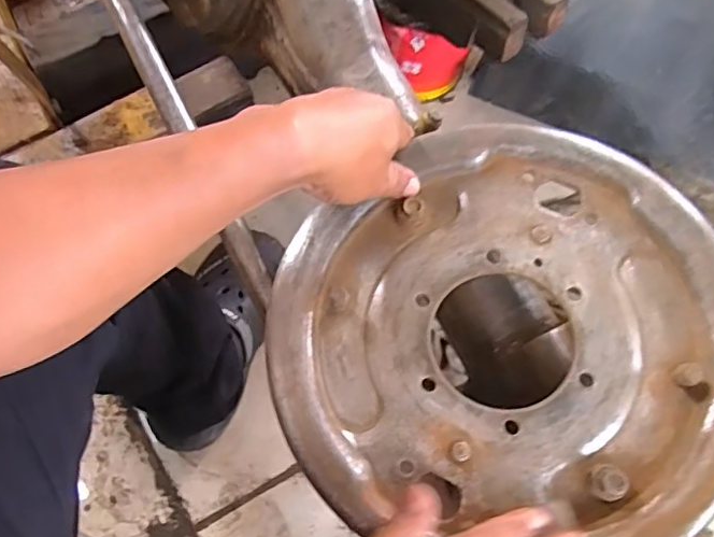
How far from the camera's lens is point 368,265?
0.422 m

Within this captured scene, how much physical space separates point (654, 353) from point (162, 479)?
53.9cm

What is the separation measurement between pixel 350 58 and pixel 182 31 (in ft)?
1.012

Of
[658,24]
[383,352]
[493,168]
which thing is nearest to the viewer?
[383,352]

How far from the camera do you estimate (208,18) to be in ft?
1.890

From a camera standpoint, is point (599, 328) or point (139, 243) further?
point (599, 328)

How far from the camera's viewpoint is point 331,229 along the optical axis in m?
0.416

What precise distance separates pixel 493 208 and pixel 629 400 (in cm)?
15.3

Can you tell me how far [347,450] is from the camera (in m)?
0.372

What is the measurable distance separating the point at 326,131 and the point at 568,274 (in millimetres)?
196

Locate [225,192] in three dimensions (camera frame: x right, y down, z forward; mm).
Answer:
(-67, -38, 302)

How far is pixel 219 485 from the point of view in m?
0.681

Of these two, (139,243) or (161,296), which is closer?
(139,243)

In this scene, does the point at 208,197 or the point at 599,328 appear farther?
the point at 599,328

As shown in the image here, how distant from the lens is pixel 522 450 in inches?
14.94

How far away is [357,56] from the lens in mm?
501

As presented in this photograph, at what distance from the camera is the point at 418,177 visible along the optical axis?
43.5 cm

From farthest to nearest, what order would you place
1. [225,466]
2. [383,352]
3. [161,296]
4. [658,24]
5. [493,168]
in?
[658,24], [225,466], [161,296], [493,168], [383,352]

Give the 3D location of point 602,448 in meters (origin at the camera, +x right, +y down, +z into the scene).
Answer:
(0.152, 0.113, 0.384)

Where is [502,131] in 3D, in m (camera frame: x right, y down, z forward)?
(0.099, -0.093, 0.441)

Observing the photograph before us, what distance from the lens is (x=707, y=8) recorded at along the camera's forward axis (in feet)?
2.711

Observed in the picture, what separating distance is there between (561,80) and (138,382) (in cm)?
62.3

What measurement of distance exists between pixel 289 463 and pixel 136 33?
48.4 cm
